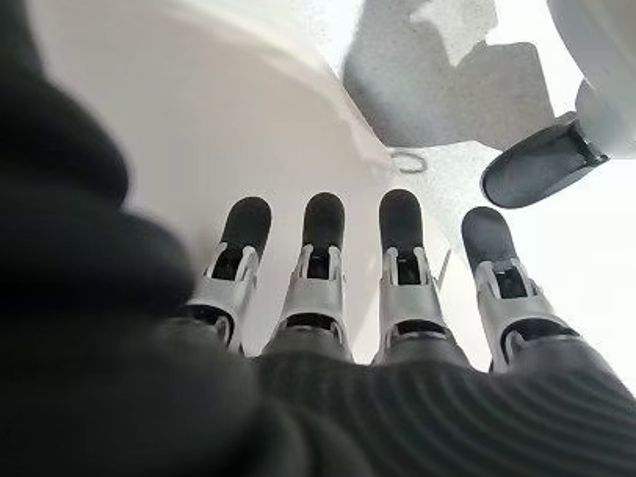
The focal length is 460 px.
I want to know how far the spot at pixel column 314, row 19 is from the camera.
Roughly 21.4 in from the viewpoint.
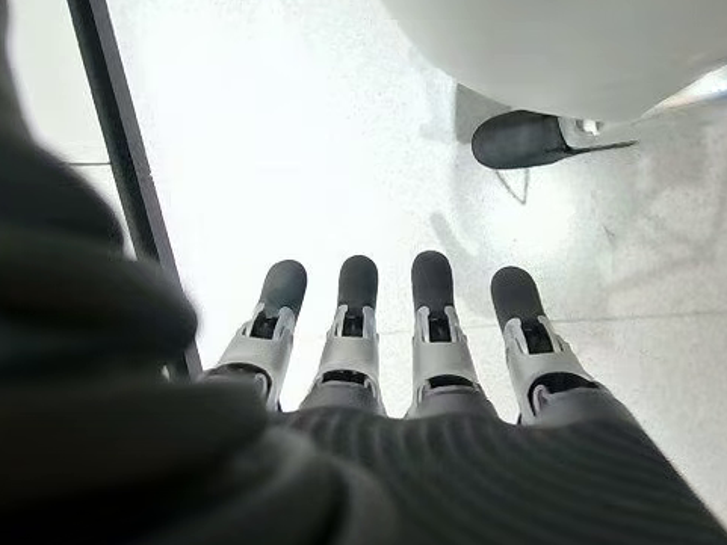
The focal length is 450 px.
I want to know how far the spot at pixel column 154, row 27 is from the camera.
Roughly 23.2 in from the viewpoint.
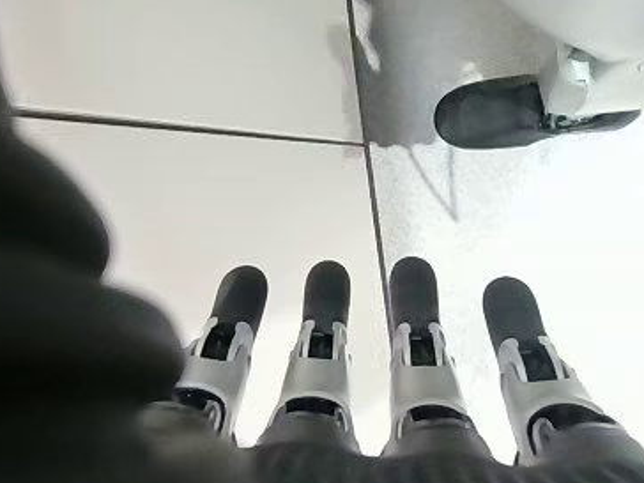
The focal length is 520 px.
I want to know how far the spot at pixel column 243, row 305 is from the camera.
Roughly 4.7 in from the viewpoint.
